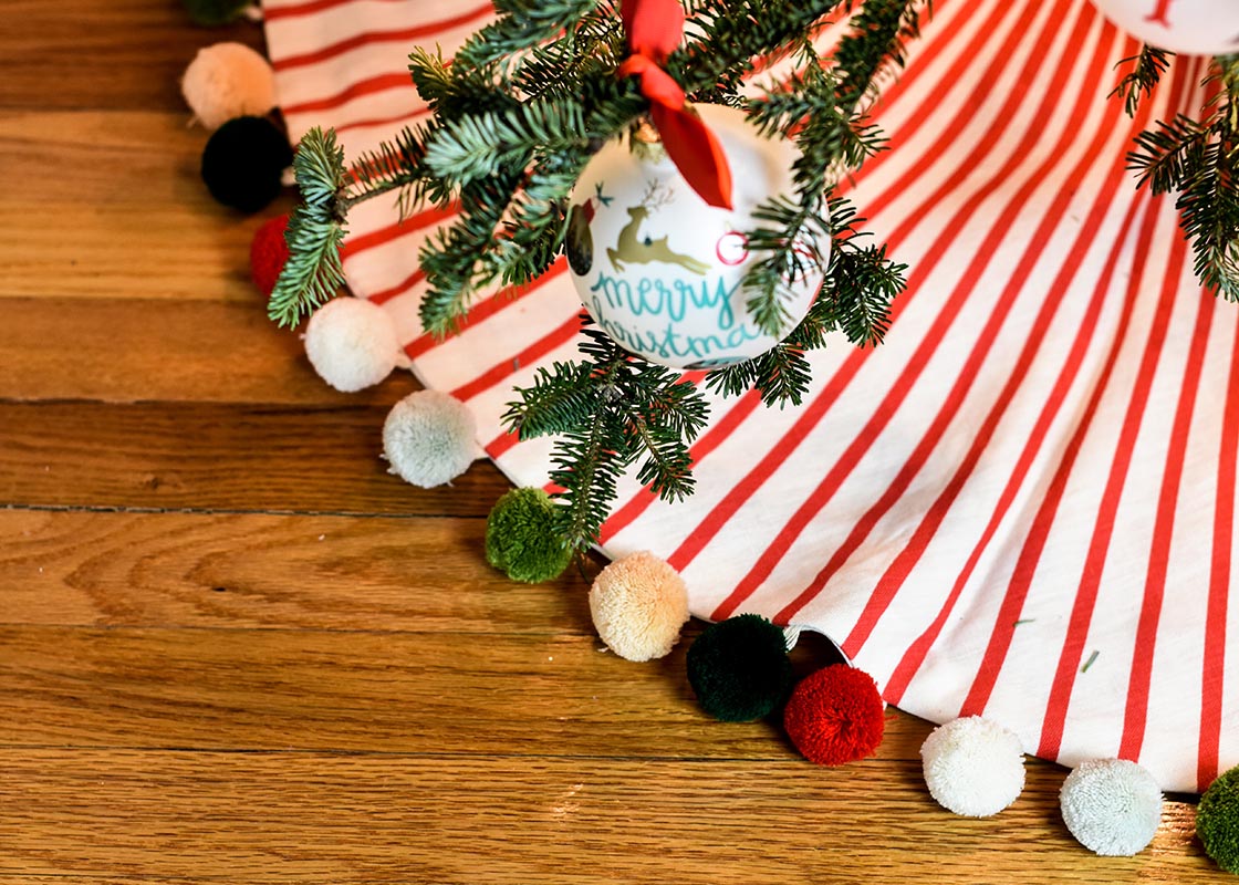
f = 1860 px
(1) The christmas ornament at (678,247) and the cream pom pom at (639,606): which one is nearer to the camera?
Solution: the christmas ornament
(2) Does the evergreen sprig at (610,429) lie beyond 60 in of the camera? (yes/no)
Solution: no
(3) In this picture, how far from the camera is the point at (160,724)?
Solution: approximately 85.5 cm
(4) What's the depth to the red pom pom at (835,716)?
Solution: approximately 83.7 cm
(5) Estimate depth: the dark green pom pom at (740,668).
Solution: approximately 84.6 cm
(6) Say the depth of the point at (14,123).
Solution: approximately 112.1 cm
